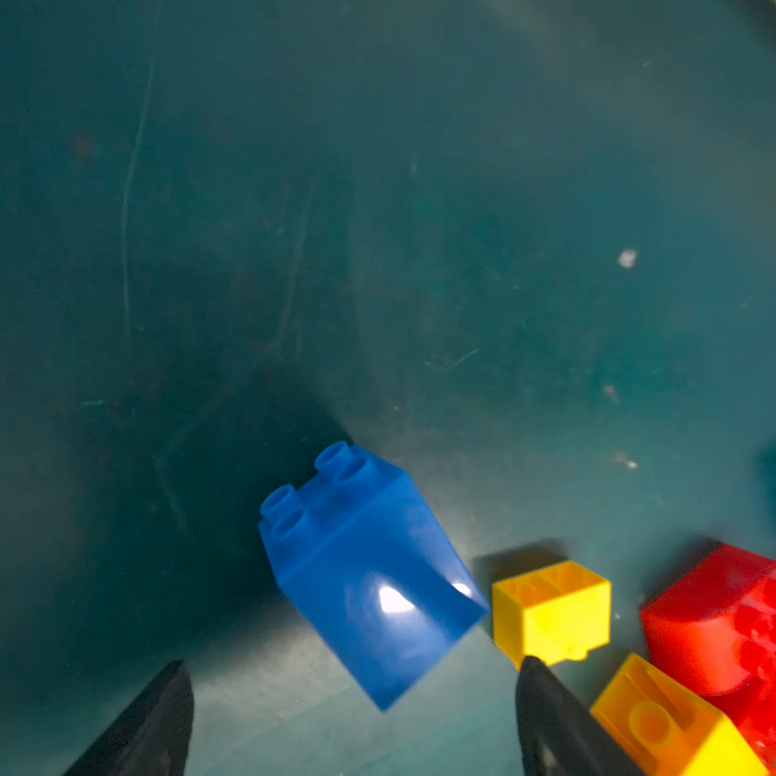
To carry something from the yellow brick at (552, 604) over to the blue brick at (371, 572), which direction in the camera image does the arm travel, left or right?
Left
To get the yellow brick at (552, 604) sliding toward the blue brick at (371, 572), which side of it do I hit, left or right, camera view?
Right
